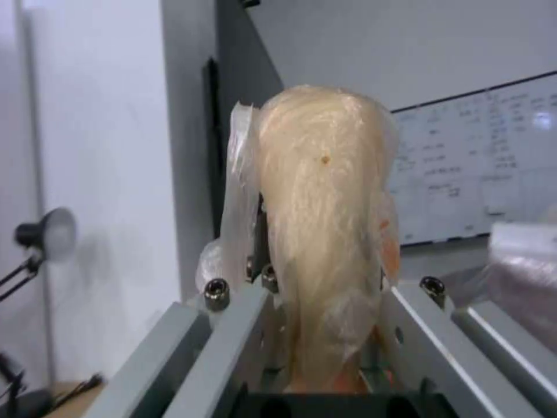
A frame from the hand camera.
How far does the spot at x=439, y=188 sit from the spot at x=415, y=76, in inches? Somewhere around 33.0in.
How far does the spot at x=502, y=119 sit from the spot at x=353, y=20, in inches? Somewhere around 61.3in.
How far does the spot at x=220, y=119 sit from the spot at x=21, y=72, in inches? Somewhere around 30.2in.
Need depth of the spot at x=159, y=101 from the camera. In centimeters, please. Around 94.0cm.
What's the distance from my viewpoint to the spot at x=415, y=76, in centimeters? Estimated at 270.3cm.
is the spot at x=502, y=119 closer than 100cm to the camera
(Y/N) N
